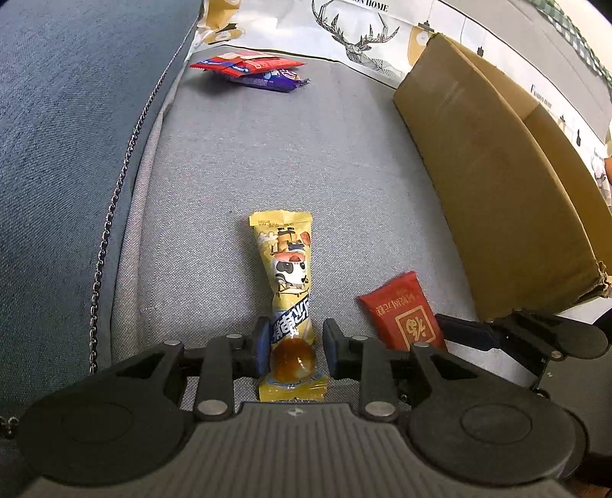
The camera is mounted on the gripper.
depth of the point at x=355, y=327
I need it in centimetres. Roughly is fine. 19
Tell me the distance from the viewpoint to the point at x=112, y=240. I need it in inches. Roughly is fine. 6
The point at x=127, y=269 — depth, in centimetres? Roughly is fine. 15
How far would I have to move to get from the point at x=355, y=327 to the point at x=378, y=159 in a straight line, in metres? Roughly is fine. 0.17
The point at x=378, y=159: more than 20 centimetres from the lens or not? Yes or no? Yes.
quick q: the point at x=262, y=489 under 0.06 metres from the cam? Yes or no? Yes.
